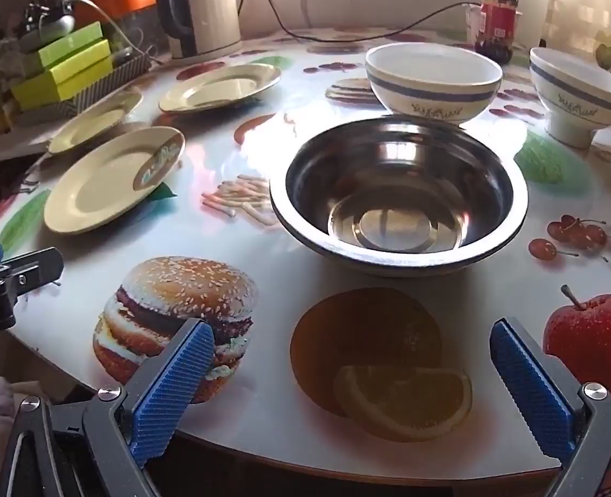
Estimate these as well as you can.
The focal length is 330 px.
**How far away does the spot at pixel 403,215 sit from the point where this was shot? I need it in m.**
0.187 metres.

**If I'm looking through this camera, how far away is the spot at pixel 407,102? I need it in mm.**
206 millimetres.

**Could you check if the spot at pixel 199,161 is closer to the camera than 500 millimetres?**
Yes.

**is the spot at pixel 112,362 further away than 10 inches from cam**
No.

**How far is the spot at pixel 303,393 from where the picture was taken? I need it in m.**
0.127 metres.

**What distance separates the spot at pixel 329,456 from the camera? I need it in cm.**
10.7 centimetres.

